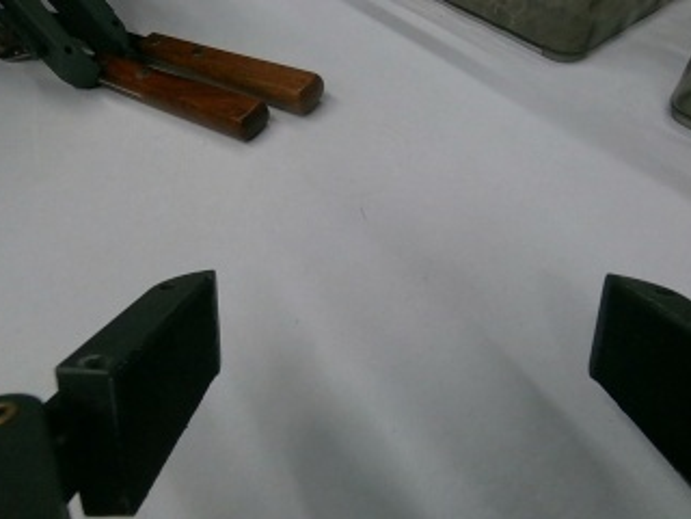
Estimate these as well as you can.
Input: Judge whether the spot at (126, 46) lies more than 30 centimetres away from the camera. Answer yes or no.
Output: No.
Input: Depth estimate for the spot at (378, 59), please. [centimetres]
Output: The spot at (378, 59) is at a depth of 20.2 centimetres.
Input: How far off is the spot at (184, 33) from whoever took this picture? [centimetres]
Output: The distance between the lens and the spot at (184, 33) is 23.6 centimetres.
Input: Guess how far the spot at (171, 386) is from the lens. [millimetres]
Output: The spot at (171, 386) is at a depth of 73 millimetres.
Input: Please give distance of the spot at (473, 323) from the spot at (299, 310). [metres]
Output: The 3D distance between the spot at (473, 323) and the spot at (299, 310) comes to 0.048 metres.
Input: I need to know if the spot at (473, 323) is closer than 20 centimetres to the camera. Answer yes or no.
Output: Yes.
